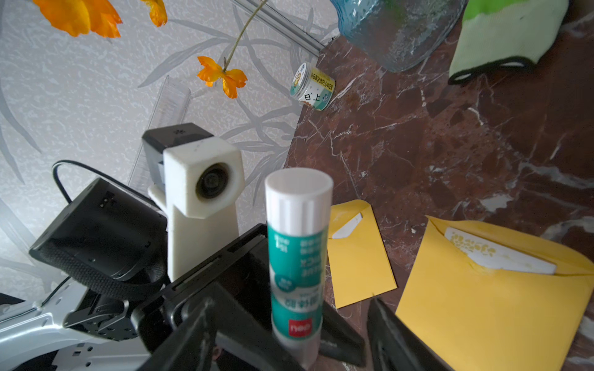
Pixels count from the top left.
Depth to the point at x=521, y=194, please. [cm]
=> 17.5 cm
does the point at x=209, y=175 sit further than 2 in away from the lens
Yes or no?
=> Yes
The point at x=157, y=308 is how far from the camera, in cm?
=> 11.6 cm
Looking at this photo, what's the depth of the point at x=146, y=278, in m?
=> 0.179 m
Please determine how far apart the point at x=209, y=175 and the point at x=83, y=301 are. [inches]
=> 8.8 in
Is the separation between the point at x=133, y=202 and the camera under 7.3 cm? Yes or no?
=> No
